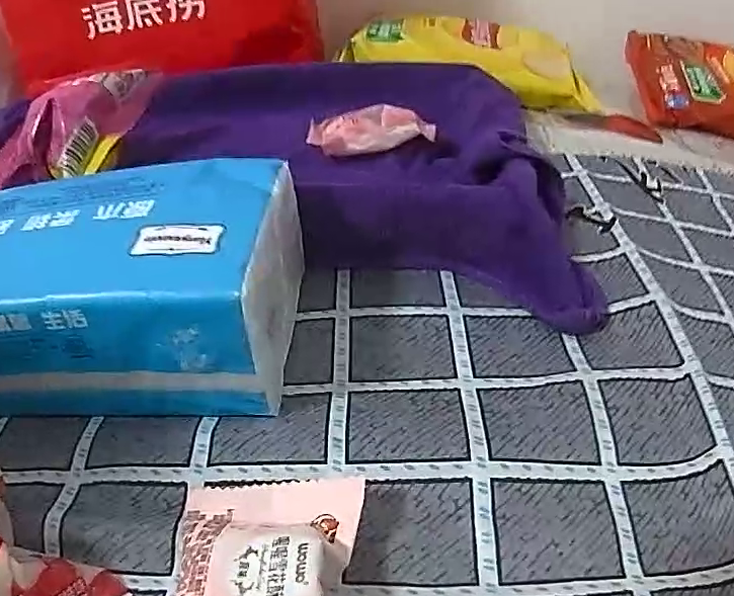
Q: Can you tell how far the blue tissue pack seen at column 87, row 284 is from the camera? Answer in cm.
A: 16.9 centimetres.
Q: Can you tell how far point column 529, row 116 is from the camera? Answer in cm.
A: 42.0 centimetres.
Q: Can you tell how far point column 359, row 167 is from the camera? Answer in cm.
A: 33.3 centimetres.
Q: Can you tell how far point column 416, row 349 is from the camera? Answer in cm.
A: 22.2 centimetres.
Q: Can you tell how far point column 162, row 36 is from the camera? Answer in cm.
A: 41.7 centimetres.
